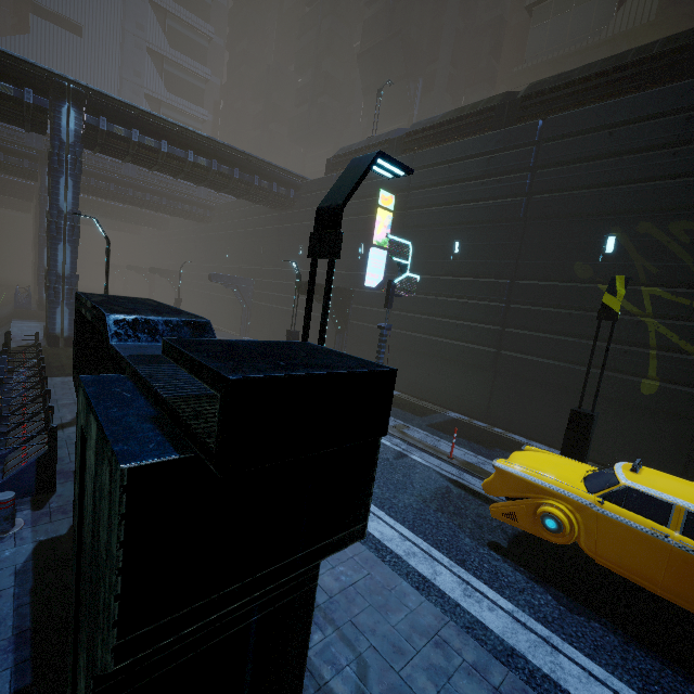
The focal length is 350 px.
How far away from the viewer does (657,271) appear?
10695 mm

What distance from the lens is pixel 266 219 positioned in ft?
90.6

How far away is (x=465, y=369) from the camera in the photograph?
50.2ft

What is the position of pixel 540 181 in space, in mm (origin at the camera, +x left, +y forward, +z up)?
(-7225, 12953, 6173)

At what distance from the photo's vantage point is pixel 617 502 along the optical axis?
21.3ft

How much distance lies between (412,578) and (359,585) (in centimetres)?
91

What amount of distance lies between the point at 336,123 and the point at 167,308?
4655 cm

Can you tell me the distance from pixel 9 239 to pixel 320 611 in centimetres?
9323

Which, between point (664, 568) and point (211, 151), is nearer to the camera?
point (664, 568)

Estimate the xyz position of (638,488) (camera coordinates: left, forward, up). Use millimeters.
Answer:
(-4448, 5301, -2162)

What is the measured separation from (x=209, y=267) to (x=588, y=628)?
3761 cm

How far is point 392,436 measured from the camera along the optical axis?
11.7 m

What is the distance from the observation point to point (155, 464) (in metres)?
1.59

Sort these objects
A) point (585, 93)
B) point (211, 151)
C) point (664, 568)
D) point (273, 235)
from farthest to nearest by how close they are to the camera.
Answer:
point (273, 235)
point (211, 151)
point (585, 93)
point (664, 568)

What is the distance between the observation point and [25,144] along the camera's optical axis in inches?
979

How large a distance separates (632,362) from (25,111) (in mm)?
25537

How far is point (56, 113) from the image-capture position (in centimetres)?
1546

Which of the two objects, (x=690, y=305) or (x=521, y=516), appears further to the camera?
(x=690, y=305)

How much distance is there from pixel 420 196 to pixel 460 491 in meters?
13.7

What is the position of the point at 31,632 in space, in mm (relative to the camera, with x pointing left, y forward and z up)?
(3631, 4000, -3294)

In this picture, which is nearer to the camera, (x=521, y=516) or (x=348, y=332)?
(x=521, y=516)

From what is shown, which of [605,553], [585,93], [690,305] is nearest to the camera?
[605,553]

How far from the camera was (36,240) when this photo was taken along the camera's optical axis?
37.6 m
